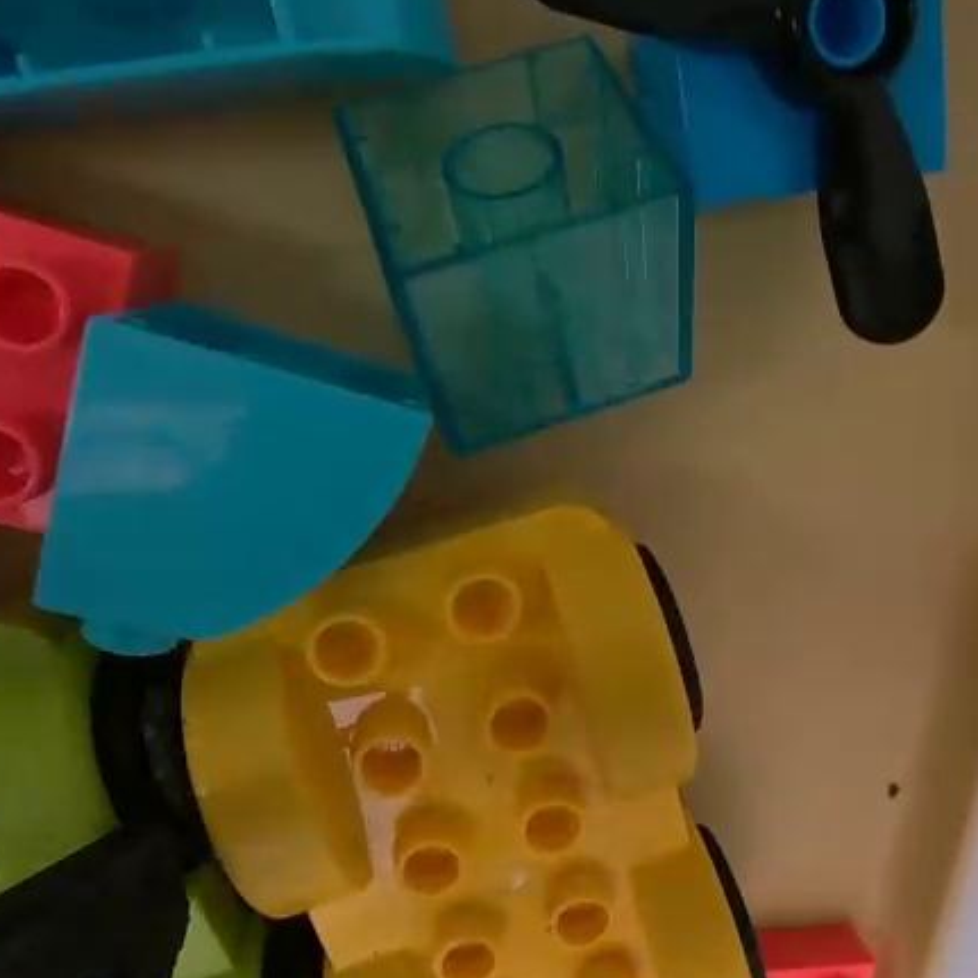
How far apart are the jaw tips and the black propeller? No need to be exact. 3in
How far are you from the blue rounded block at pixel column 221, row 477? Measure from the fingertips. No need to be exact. 2in
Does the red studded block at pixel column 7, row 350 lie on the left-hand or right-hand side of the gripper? left
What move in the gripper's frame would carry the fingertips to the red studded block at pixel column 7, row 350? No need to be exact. left: 2in, up: 2in, forward: 1in
